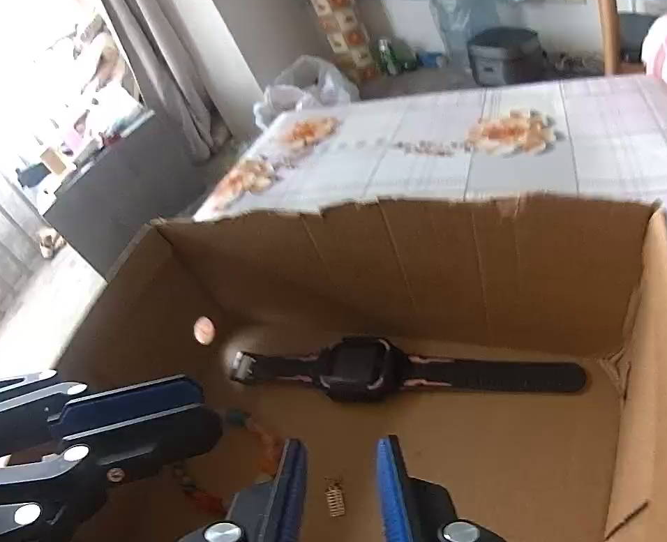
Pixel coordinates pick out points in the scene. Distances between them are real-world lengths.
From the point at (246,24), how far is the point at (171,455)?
181.9 cm
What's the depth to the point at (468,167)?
39.3 cm
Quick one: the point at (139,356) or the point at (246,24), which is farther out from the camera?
The point at (246,24)
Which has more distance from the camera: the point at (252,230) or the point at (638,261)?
The point at (252,230)
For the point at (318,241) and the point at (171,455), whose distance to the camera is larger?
The point at (318,241)
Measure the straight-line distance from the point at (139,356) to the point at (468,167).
32.9 cm
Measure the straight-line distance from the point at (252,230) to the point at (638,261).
20.3 cm
